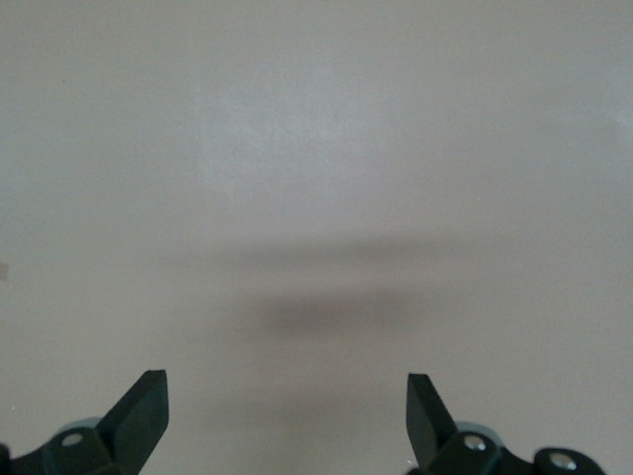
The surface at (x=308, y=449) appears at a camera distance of 577 mm.
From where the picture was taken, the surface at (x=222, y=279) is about 541 mm away.
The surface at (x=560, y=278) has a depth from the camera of 555 mm.
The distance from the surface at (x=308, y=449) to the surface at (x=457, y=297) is 299 mm.
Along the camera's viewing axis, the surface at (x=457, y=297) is 554 mm out.
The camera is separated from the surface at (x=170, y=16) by 497 mm.
